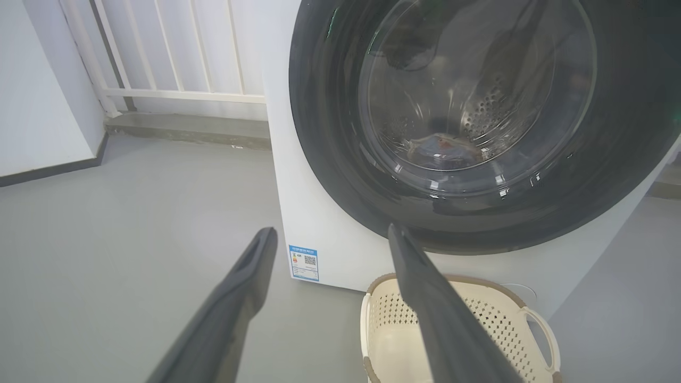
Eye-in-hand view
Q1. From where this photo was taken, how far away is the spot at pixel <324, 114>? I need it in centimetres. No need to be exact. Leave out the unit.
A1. 39

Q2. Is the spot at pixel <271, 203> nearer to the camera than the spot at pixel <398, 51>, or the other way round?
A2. spot at pixel <398, 51>

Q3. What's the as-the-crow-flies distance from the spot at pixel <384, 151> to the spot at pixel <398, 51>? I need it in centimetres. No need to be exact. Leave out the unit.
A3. 15

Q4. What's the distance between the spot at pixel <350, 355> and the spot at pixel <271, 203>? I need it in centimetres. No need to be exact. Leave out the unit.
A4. 63

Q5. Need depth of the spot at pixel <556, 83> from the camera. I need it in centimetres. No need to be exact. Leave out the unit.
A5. 32

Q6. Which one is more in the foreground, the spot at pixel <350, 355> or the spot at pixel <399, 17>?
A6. spot at pixel <399, 17>

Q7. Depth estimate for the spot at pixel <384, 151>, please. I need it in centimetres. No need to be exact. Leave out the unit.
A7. 43

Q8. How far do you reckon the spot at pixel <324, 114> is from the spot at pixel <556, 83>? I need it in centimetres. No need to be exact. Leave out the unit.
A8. 31

